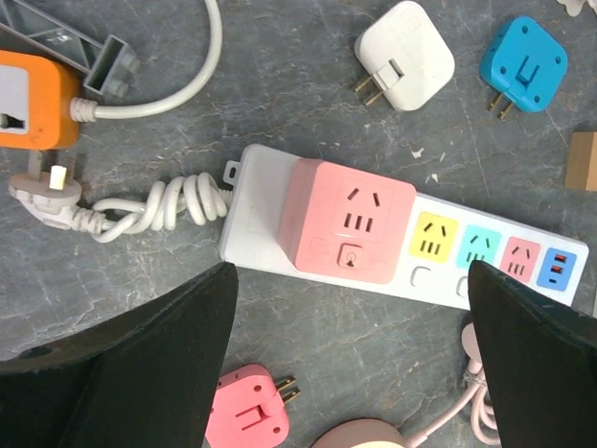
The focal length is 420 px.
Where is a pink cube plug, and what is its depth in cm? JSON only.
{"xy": [352, 218], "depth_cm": 22.2}
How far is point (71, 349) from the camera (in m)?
0.074
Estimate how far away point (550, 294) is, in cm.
35.5
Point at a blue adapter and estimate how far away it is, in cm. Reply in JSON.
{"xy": [523, 64], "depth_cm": 32.1}
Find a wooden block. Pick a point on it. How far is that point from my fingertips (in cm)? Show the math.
Where the fingertips would meet: pixel (350, 271), depth ~ 14.9 cm
Wooden block: pixel (591, 159), depth ~ 34.9 cm
Forward = object depth - fingertip depth = 34.9 - 14.9 = 20.0 cm
Right of the fingertips ~ 20.2 cm
Down from the fingertips ~ -6.9 cm
Total distance = sqrt(forward**2 + right**2 + down**2) = sqrt(20.0**2 + 20.2**2 + (-6.9)**2) = 29.3 cm
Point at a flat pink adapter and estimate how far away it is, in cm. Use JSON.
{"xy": [244, 410], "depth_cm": 30.2}
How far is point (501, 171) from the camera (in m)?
0.352
